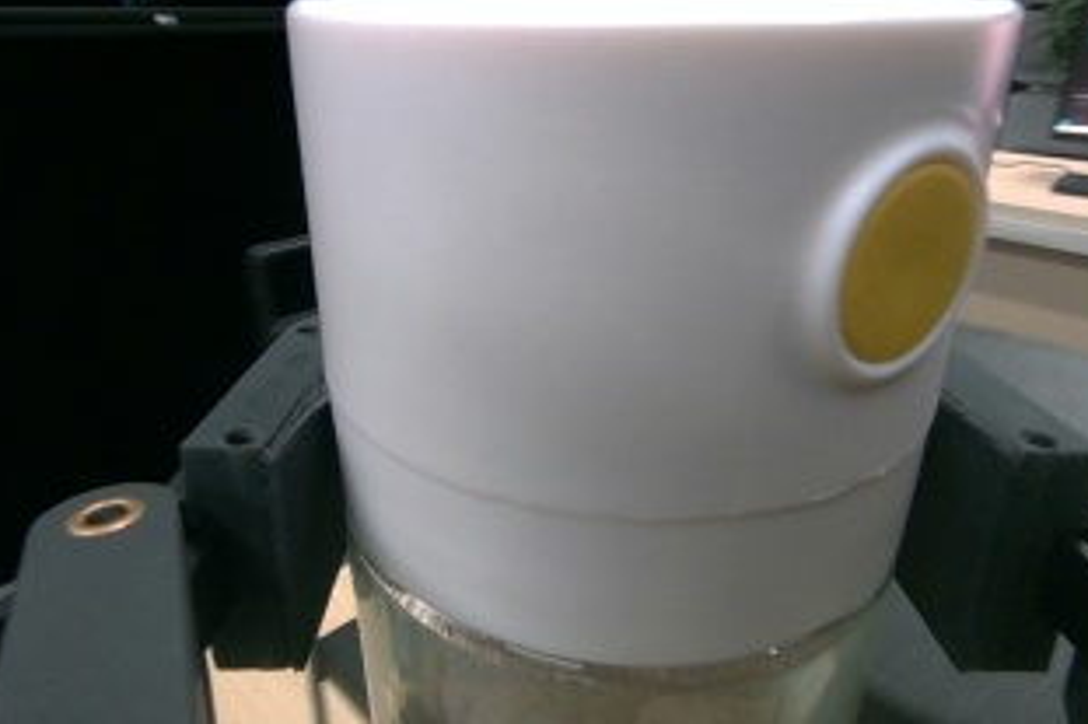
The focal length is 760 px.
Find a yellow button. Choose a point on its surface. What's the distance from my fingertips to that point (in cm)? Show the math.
Where the fingertips would meet: pixel (594, 348), depth ≈ 11.2 cm
Yellow button: pixel (918, 229), depth ≈ 5.3 cm
Ahead = object depth - fingertip depth = 5.3 - 11.2 = -5.9 cm
Right of the fingertips ≈ 1.8 cm
Down from the fingertips ≈ -1.2 cm
Straight-line distance = √(ahead² + right² + down²) = √((-5.9)² + 1.8² + (-1.2)²) = 6.3 cm
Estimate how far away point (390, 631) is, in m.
0.07
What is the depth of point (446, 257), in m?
0.05
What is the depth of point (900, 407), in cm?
6.3
